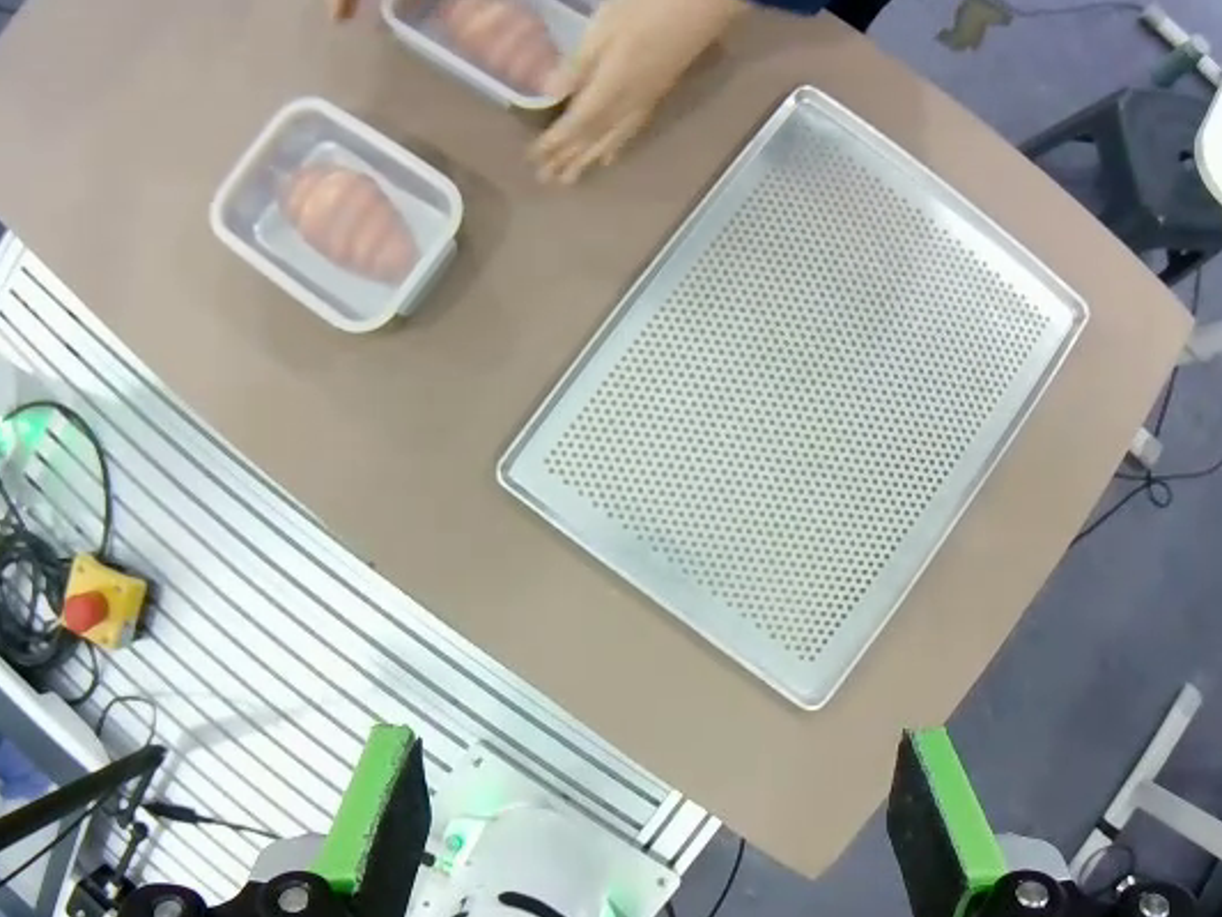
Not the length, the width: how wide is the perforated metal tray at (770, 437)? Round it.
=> ~31cm
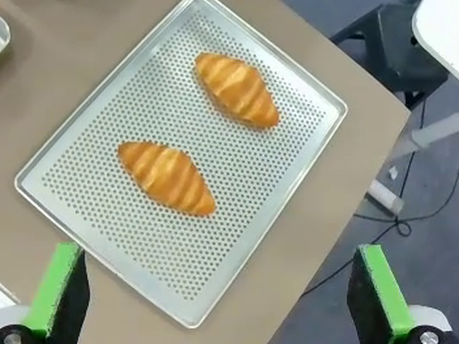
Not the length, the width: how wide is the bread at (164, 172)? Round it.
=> ~7cm
